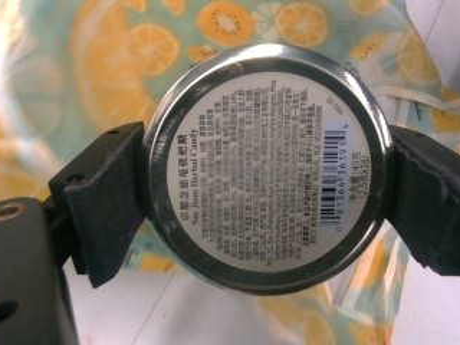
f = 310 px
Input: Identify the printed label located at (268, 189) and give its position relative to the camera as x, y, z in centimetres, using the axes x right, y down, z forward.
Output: (0.7, 0.4, 7.6)
